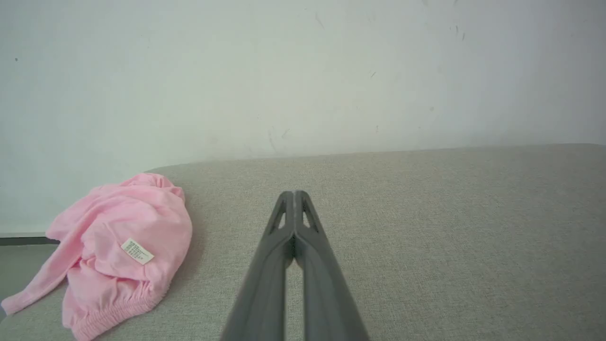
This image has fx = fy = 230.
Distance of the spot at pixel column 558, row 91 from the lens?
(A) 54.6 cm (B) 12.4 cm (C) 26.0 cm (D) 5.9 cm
A
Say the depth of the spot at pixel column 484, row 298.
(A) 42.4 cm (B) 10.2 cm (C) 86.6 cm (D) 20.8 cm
D
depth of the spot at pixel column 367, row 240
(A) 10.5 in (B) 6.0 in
A
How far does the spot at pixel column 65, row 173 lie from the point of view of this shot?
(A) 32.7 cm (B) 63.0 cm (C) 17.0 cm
B
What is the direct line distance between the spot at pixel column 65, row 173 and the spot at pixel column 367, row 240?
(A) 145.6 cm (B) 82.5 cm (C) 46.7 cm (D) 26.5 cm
B
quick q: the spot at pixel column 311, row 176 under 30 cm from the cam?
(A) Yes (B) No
B
